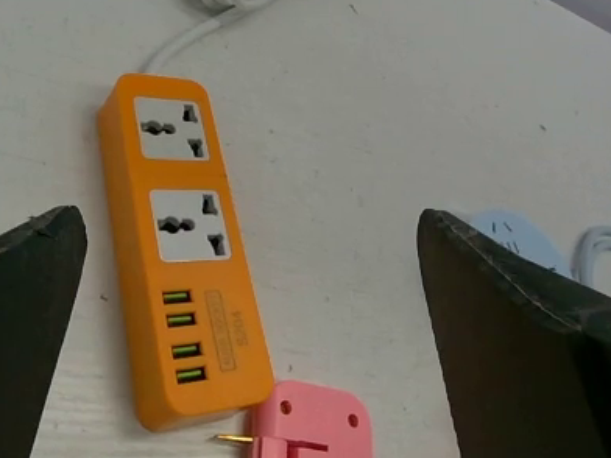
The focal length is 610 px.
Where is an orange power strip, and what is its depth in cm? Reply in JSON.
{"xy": [200, 365], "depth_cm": 23.8}
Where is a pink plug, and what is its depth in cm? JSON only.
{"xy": [310, 432], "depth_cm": 26.3}
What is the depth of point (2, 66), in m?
0.298
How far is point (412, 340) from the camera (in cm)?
34.0
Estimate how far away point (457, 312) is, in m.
0.118
